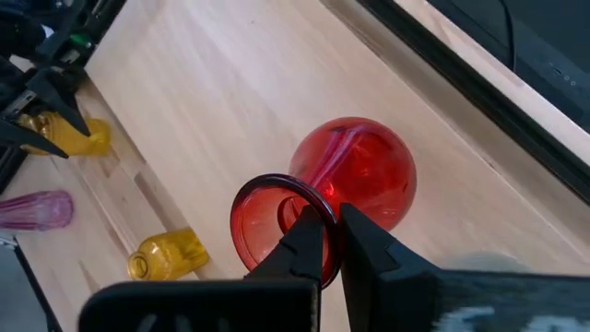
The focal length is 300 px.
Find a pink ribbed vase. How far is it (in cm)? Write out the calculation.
Position in the image: (40, 211)
Opposite edges: (36, 193), (36, 229)
Size in pixels = 229 - 193 = 36 px
True size ≈ 6.0 cm
Distance = focal length * true size / size in pixels = 300 * 6.0 / 36 = 50.0 cm
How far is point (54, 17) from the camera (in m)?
0.488
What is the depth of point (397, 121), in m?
0.192
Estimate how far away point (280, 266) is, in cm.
6.4
